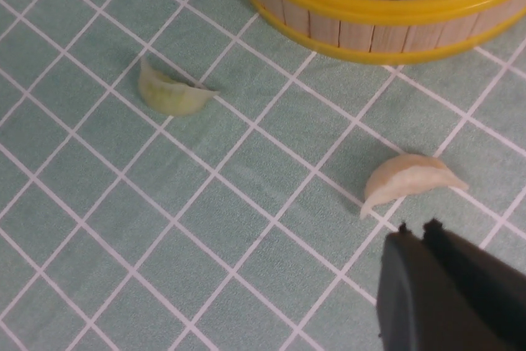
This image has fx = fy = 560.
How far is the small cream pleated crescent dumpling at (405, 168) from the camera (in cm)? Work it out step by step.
Real size ≈ 2.4 cm
Endpoints: (401, 154), (412, 194)
Apparent size = √((412 - 401)² + (194 - 154)²) = 41 px
Depth = focal length × real size / apparent size = 560 × 2.4 / 41 = 32.8 cm
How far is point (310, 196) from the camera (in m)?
0.341
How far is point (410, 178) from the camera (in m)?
0.309
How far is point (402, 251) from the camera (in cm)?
10.0
